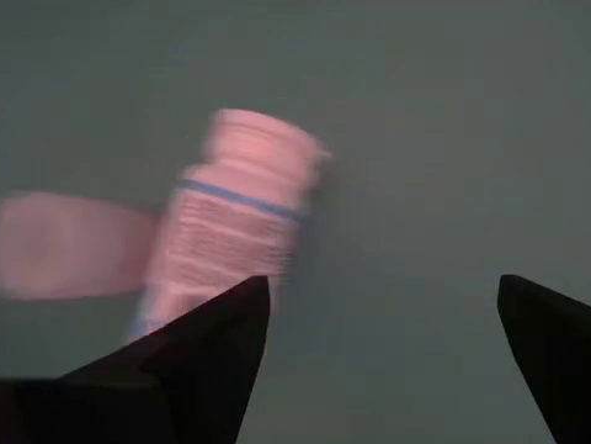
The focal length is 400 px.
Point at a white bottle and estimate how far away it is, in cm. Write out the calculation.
Location: (224, 244)
Edges: (167, 215), (286, 258)
Span in pixels = √((286 − 167)² + (258 − 215)²) = 127 px
Real span ≈ 4.5 cm
Distance = focal length × real span ÷ span in pixels = 400 × 4.5 ÷ 127 = 14.2 cm
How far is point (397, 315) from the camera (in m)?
0.168
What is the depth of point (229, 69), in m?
0.177
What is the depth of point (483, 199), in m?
0.170
